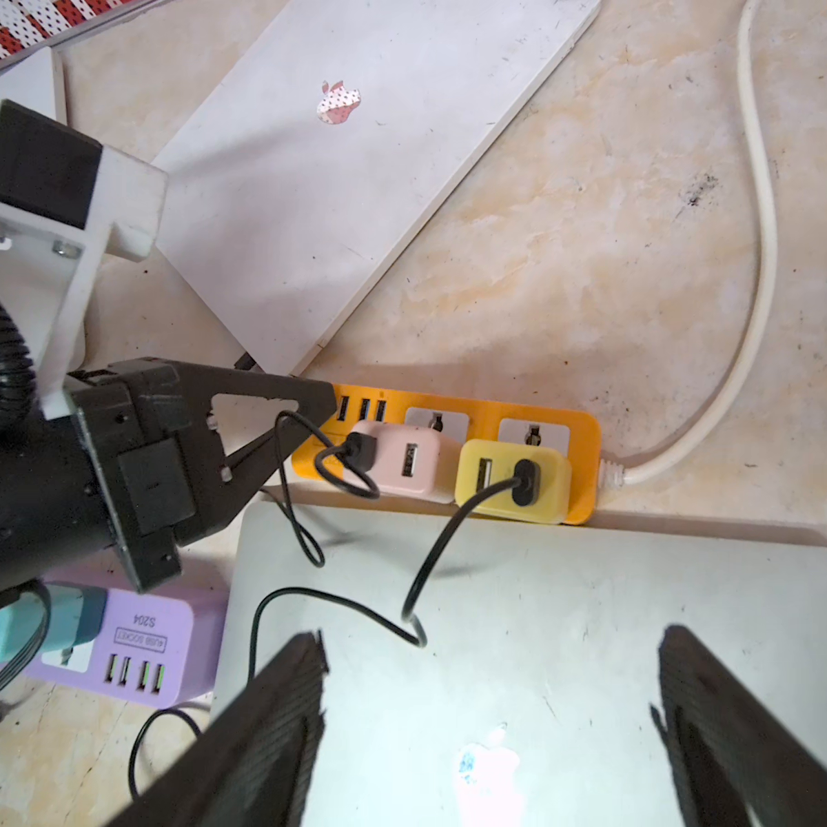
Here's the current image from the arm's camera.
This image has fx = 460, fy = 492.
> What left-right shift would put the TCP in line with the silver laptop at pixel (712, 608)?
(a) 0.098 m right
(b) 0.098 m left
a
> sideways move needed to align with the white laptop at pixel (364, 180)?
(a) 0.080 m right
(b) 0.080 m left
b
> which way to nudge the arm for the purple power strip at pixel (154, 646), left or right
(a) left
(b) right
a
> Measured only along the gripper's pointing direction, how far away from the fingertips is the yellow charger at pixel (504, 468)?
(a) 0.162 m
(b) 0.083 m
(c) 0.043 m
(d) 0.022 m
b
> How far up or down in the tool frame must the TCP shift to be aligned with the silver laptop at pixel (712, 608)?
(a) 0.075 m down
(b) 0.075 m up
a
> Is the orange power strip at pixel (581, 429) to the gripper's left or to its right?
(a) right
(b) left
a
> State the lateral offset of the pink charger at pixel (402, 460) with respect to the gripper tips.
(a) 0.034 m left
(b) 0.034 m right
a
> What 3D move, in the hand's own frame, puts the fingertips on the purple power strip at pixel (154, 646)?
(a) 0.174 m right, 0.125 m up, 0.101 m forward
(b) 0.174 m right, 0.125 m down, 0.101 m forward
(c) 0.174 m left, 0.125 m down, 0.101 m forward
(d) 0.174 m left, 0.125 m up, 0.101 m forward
c
